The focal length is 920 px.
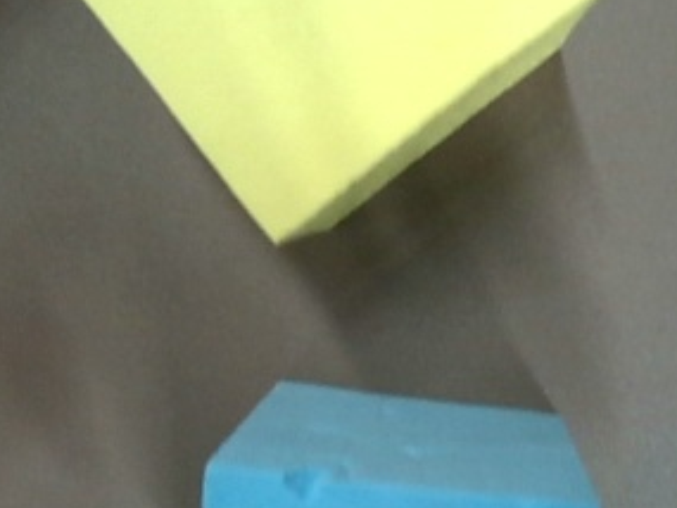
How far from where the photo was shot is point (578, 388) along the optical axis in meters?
0.190

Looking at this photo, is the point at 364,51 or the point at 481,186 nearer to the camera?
the point at 364,51

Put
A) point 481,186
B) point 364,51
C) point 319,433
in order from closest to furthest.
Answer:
point 364,51, point 319,433, point 481,186

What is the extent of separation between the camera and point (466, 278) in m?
0.192

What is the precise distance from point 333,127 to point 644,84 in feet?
0.274

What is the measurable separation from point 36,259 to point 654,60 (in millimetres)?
136

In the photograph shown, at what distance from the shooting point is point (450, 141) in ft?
0.626

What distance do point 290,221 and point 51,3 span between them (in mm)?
96

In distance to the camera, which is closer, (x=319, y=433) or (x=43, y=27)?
(x=319, y=433)

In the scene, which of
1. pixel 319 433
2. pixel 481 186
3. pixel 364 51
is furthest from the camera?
pixel 481 186

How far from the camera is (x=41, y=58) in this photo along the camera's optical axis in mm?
201

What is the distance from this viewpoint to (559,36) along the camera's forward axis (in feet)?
0.503

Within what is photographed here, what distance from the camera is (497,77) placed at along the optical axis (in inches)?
5.70

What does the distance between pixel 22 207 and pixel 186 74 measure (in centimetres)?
8.3

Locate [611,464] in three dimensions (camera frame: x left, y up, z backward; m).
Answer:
(-0.058, -0.045, -0.190)

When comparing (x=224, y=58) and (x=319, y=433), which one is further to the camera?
(x=319, y=433)

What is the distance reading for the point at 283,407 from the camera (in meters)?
0.176

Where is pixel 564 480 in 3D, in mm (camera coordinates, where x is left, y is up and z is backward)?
(-36, -37, -144)

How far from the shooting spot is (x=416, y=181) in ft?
0.630

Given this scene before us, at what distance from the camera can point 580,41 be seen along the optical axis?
0.186 m

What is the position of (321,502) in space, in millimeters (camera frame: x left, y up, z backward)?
(2, -37, -135)

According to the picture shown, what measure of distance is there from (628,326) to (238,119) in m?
0.098

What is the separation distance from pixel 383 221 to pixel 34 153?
7.6cm
